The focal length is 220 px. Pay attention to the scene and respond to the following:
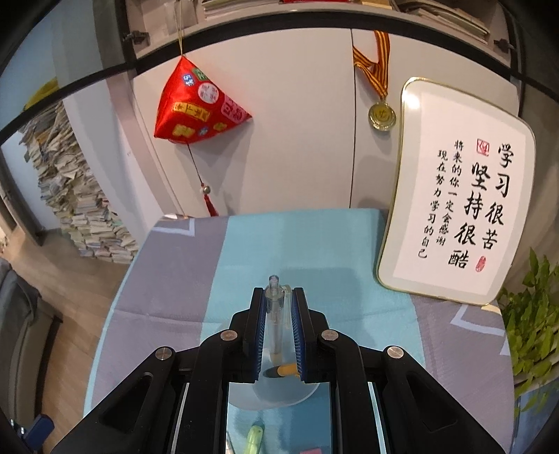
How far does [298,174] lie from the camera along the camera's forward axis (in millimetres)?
523

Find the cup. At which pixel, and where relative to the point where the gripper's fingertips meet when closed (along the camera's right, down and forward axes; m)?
(280, 395), offset (0.001, 0.116, 0.041)

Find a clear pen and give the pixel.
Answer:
(274, 314)

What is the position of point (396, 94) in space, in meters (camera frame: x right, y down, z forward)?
(0.253, -0.308, 0.330)

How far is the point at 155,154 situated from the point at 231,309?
1.636 ft

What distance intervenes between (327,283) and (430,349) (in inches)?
6.06

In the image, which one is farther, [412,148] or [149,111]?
[149,111]

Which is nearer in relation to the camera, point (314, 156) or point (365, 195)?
point (314, 156)

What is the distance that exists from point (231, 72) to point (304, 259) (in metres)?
0.400

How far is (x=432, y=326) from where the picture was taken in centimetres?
18.8

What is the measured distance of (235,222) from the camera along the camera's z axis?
13.82 inches

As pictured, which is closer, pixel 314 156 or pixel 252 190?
pixel 314 156

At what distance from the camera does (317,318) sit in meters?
0.092

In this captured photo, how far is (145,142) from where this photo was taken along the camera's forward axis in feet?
1.534

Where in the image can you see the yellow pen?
[285,371]

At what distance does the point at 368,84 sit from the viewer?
33.1 centimetres

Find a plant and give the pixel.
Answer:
[531, 321]

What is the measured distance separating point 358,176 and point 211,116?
37.3 cm

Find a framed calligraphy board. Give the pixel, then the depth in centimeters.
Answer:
(454, 210), 16.9 centimeters

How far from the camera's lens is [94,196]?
678mm

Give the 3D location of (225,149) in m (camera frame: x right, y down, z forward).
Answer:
(-0.128, -0.219, 0.487)

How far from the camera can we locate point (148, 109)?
399 millimetres
